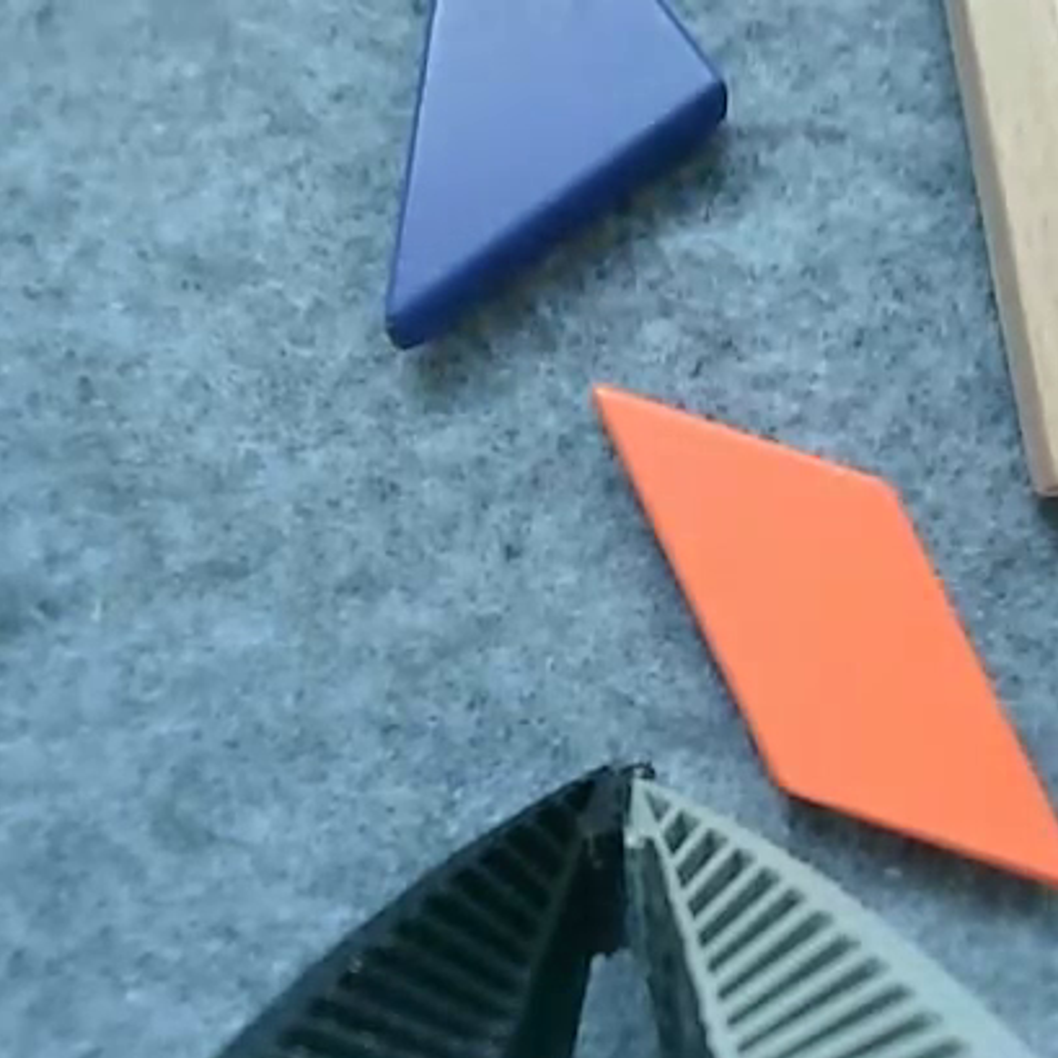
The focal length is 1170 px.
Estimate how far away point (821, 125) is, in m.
0.135
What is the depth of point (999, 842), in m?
0.121
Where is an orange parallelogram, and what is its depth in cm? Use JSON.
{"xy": [839, 635], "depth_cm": 12.3}
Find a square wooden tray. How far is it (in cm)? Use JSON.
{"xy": [1046, 288], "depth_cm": 12.4}
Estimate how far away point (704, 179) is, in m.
0.135
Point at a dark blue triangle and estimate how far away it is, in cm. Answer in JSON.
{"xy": [529, 143], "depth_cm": 12.7}
